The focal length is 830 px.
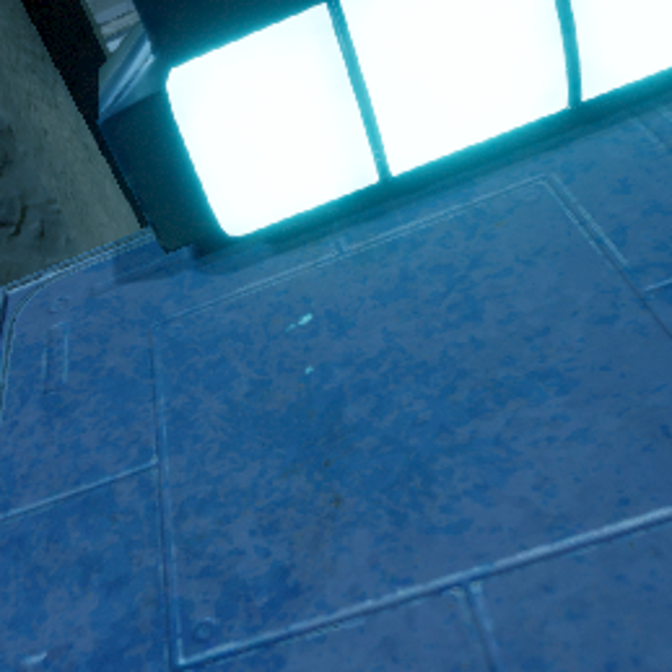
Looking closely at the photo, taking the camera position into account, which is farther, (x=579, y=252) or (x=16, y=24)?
(x=16, y=24)

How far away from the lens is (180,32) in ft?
3.79

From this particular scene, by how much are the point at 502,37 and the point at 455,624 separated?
0.80 metres

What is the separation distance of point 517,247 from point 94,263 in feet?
2.45

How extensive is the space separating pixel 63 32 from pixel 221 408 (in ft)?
6.57

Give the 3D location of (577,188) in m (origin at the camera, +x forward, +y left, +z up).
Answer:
(1.24, -0.33, 0.20)

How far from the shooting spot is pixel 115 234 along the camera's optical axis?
8.53ft

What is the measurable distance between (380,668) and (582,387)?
1.30ft

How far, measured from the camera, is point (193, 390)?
1148 mm

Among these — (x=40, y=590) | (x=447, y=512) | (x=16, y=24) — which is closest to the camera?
(x=447, y=512)

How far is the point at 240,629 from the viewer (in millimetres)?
839

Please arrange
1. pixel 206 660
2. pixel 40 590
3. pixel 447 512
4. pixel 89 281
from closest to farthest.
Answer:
1. pixel 206 660
2. pixel 447 512
3. pixel 40 590
4. pixel 89 281

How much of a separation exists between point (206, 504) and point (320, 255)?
47 centimetres

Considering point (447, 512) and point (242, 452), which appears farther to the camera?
point (242, 452)

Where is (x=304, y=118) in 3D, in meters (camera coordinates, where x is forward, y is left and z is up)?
(1.21, 0.05, 0.30)

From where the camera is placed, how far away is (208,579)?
90cm

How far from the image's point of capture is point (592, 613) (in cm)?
76

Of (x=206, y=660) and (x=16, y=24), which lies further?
(x=16, y=24)

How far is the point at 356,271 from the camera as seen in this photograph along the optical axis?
1243mm

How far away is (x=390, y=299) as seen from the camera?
117cm

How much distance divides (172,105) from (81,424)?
0.47 meters

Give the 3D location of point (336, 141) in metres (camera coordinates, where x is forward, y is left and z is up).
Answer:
(1.23, 0.01, 0.27)

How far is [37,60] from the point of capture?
2.44 metres
